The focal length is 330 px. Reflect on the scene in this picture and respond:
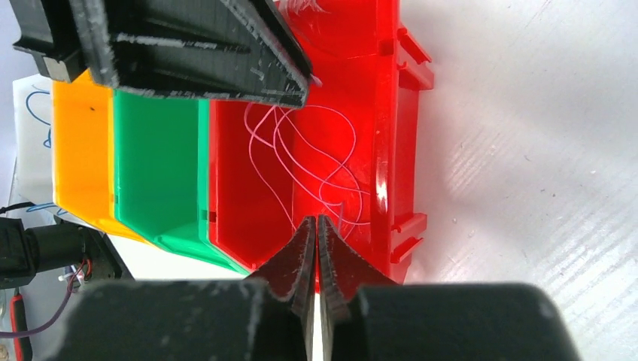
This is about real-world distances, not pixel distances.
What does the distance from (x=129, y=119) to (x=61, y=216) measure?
27.0 centimetres

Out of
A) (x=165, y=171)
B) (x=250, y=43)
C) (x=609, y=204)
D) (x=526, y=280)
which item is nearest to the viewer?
(x=250, y=43)

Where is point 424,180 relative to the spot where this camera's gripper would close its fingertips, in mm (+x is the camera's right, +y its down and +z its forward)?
(73, -18, 63)

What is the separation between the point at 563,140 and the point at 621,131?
24 mm

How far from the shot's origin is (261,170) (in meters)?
0.236

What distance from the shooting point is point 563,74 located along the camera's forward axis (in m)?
0.171

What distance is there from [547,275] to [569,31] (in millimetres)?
133

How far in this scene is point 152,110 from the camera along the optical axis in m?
0.289

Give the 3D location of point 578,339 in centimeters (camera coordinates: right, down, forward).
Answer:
(14.3, 8.7, 17.2)

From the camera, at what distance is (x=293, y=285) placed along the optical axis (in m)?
0.072

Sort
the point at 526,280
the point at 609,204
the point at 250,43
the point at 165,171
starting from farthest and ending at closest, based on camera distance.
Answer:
the point at 165,171, the point at 526,280, the point at 609,204, the point at 250,43

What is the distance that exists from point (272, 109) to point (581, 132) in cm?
19.0

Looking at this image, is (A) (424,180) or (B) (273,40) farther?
(A) (424,180)

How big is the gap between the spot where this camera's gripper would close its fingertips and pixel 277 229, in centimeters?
11.0

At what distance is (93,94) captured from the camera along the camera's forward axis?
355mm

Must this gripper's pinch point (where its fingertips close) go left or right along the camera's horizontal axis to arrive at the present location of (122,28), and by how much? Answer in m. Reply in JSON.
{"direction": "left", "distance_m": 0.065}

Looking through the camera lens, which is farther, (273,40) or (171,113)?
(171,113)

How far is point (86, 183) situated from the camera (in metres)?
0.357

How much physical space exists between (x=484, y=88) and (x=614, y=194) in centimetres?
8.6

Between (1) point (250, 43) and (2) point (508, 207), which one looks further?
(2) point (508, 207)

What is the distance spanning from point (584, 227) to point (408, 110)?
4.44 inches

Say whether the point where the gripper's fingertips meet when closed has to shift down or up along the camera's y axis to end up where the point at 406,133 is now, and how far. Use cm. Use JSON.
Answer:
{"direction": "up", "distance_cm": 4.5}

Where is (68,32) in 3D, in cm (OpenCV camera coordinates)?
(-8.1, -4.9, 10.7)

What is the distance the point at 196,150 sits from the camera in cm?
33.0

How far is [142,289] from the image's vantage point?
3.3cm

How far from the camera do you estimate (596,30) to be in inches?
6.43

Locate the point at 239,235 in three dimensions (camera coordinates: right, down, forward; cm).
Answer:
(-5.2, 3.8, 22.1)
